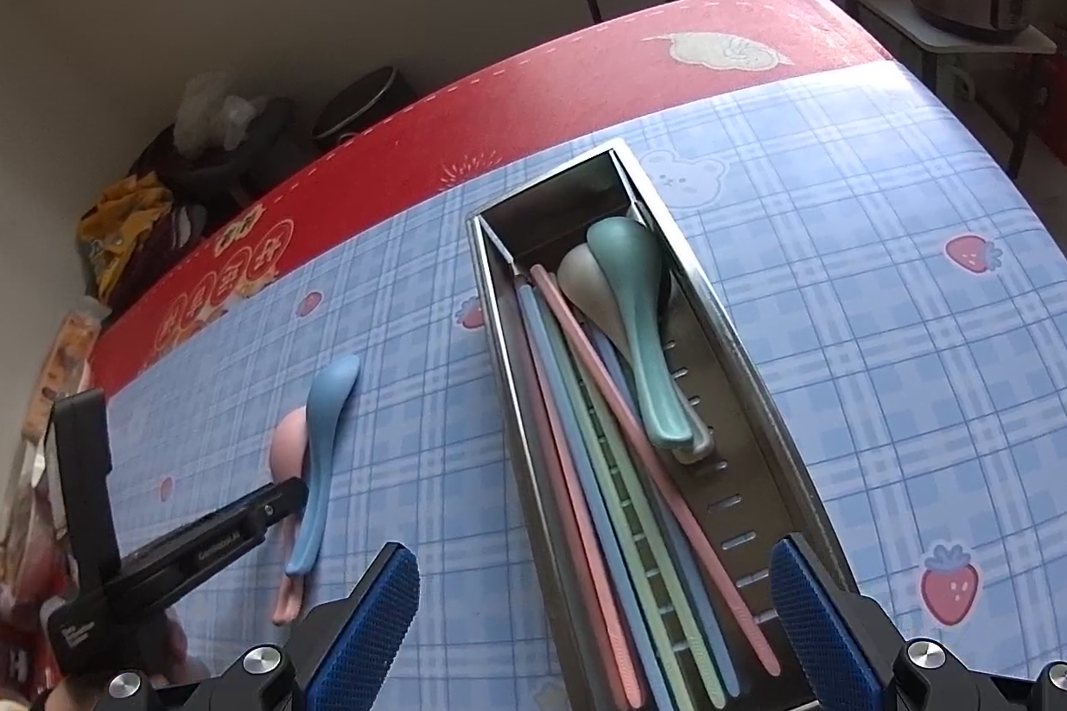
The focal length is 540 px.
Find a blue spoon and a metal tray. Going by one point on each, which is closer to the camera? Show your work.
Blue spoon: at (331, 384), depth ≈ 30.1 cm
Metal tray: at (768, 708), depth ≈ 16.3 cm
Comparison: 16.3 < 30.1
Closer to the camera: metal tray
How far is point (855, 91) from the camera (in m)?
0.270
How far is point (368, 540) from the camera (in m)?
0.258
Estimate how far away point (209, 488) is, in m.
0.336
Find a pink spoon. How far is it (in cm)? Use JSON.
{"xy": [288, 439], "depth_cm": 29.2}
